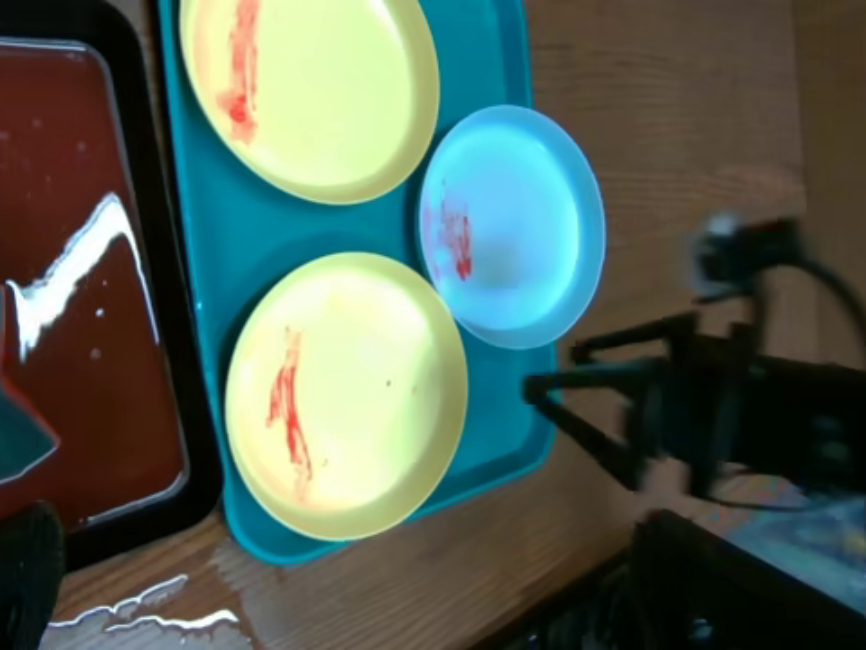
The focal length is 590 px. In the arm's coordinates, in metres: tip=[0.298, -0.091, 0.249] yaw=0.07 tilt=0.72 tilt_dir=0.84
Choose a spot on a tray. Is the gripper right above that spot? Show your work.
Tray: pixel (255, 232)
Going straight down, the gripper lands at: (85, 395)
Error right in the image: about 0.096 m
Error up in the image: about 0.098 m
Image right, in the arm's axes = (cos(yaw), sin(yaw)) = (cos(0.07), sin(0.07)) = (0.998, 0.070)
Image up, in the arm's axes = (-sin(yaw), cos(yaw)) = (-0.070, 0.998)
Move = error right * image right + error up * image up = 0.096 * (0.998, 0.070) + 0.098 * (-0.070, 0.998) = (0.089, 0.105) m
Target = tip + move = (0.298, -0.091) + (0.089, 0.105) = (0.387, 0.014) m
Length of the move = sqrt(0.089^2 + 0.105^2) = 0.138 m
Lined up (within 0.02 m)? 0.138 >= 0.02, so no
